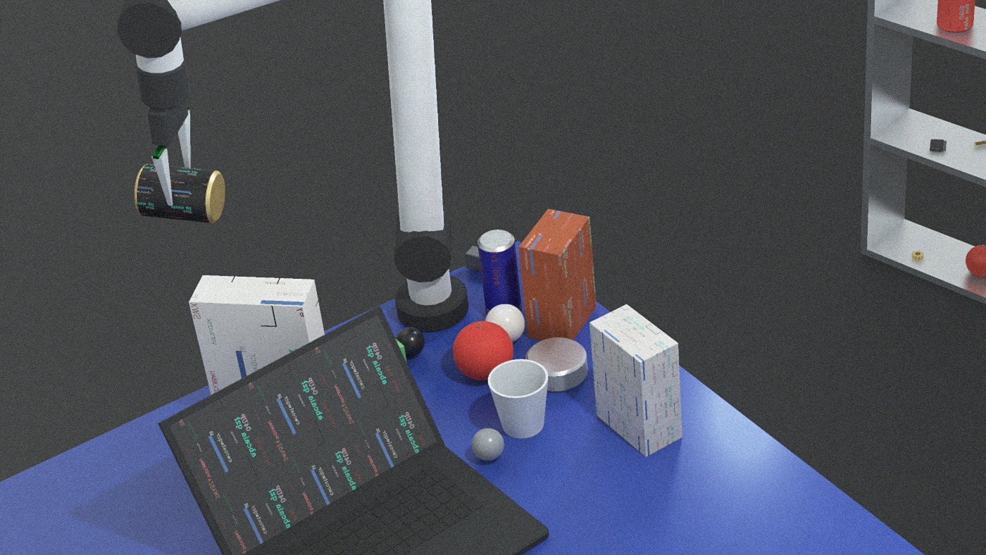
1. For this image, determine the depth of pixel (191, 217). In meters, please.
2.56
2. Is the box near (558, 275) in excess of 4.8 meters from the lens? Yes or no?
No.
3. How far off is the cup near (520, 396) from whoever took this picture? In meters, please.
2.40
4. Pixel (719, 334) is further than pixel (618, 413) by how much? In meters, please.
1.60
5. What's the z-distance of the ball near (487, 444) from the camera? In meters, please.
2.40
